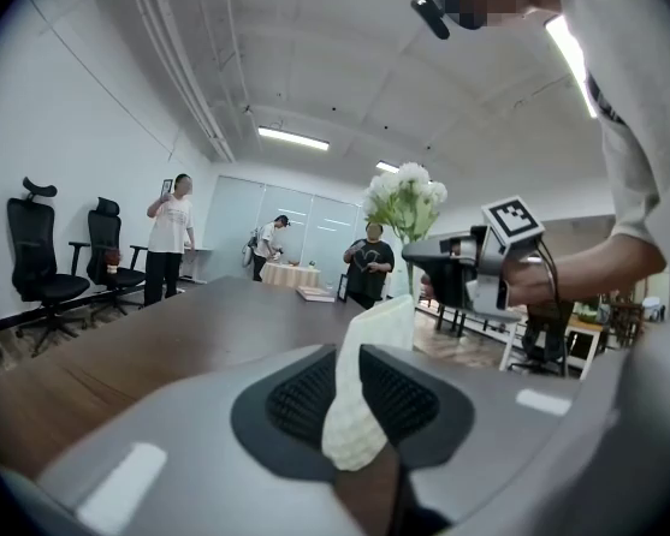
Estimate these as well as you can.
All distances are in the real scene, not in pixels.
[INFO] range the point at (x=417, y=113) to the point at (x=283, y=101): 2.4 m
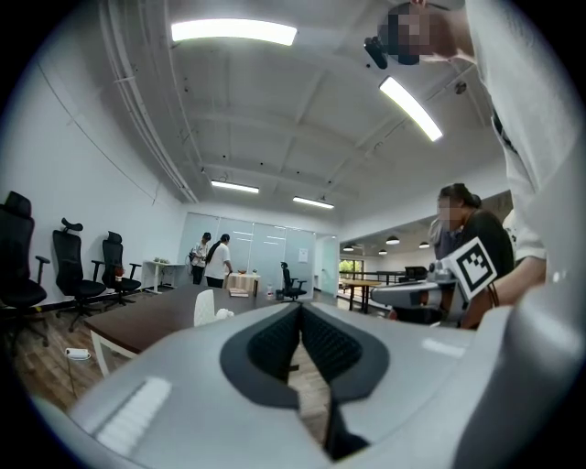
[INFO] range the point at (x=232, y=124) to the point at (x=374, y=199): 4.3 m
